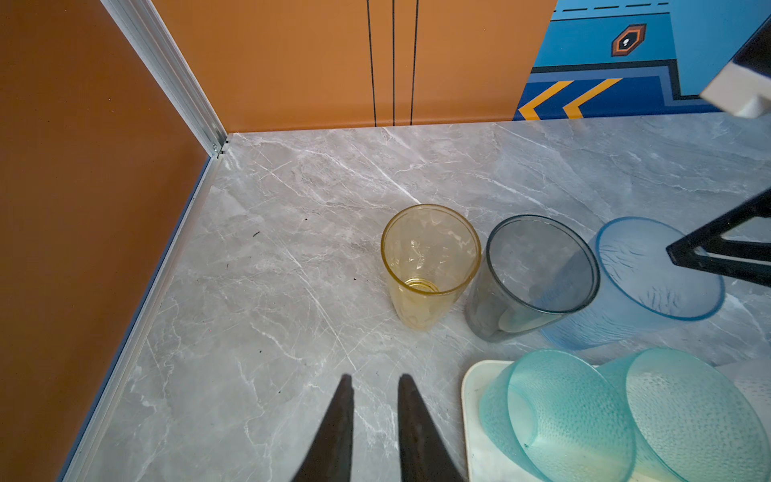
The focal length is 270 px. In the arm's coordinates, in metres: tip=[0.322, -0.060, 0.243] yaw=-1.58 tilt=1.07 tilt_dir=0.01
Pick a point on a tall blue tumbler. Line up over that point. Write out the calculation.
Tall blue tumbler: at (654, 295)
Spot straight below the gripper: (383, 421)
Gap right in the image ~ 0.248 m
Gap up in the image ~ 0.082 m
Image right, in the arm's axes = (cos(yaw), sin(yaw)) = (cos(-1.58), sin(-1.58)) = (-0.009, -1.000)
Image up, in the arm's axes = (-sin(yaw), cos(yaw)) = (1.000, -0.009)
Move = gap right * image right + gap up * image up = 0.248 * (-0.009, -1.000) + 0.082 * (1.000, -0.009) = (0.080, -0.249) m
Target = tip + move = (0.322, -0.060) + (0.080, -0.249) = (0.402, -0.309) m
Length of the move = sqrt(0.080**2 + (-0.249)**2) = 0.262 m
Lined up before the move (within 0.02 m)? 0.262 >= 0.02, so no
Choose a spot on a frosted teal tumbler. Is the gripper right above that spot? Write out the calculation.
Frosted teal tumbler: at (555, 417)
Spot straight below the gripper: (383, 421)
Gap right in the image ~ 0.155 m
Gap up in the image ~ -0.002 m
Image right, in the arm's axes = (cos(yaw), sin(yaw)) = (cos(-1.58), sin(-1.58)) = (-0.009, -1.000)
Image up, in the arm's axes = (-sin(yaw), cos(yaw)) = (1.000, -0.009)
Move = gap right * image right + gap up * image up = 0.155 * (-0.009, -1.000) + (-0.002) * (1.000, -0.009) = (-0.003, -0.155) m
Target = tip + move = (0.322, -0.060) + (-0.003, -0.155) = (0.319, -0.215) m
Length of the move = sqrt((-0.003)**2 + (-0.155)**2) = 0.155 m
Lined up (within 0.02 m)? 0.155 >= 0.02, so no
